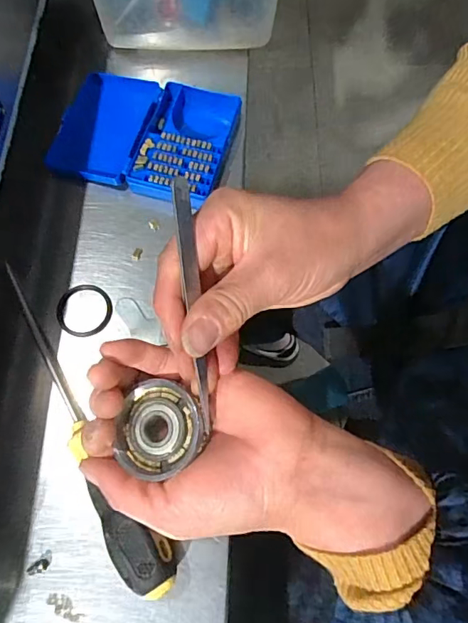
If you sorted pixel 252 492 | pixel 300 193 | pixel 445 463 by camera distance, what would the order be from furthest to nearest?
pixel 300 193
pixel 445 463
pixel 252 492

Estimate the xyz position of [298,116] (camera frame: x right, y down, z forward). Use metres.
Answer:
(0.160, -0.502, 1.232)

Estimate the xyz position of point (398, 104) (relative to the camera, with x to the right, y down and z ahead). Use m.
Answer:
(0.414, -0.528, 1.246)

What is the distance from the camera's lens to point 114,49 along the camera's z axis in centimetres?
43.0

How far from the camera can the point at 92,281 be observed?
0.358 m

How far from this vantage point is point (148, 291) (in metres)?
0.356

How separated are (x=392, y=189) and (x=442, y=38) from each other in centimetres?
133.2

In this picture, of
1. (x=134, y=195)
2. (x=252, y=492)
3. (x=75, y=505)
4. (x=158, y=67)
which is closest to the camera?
(x=252, y=492)

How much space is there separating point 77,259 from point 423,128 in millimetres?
254

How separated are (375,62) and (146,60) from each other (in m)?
1.064

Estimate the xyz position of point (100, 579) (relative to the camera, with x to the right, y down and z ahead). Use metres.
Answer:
(-0.084, 0.168, 0.294)

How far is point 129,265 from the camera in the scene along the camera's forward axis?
14.40 inches

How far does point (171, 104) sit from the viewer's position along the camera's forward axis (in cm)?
40.2

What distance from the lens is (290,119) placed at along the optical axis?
1.221m

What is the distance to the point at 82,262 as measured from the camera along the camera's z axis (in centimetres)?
36.4

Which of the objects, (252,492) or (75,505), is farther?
(75,505)

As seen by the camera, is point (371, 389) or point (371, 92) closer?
point (371, 389)

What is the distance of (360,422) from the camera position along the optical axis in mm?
460

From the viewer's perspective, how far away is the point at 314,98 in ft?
4.110

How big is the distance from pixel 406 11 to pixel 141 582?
1531 millimetres

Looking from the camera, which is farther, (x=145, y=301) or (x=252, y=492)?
(x=145, y=301)

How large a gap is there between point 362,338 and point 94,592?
31.4 cm

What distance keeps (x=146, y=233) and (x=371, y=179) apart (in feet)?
0.597
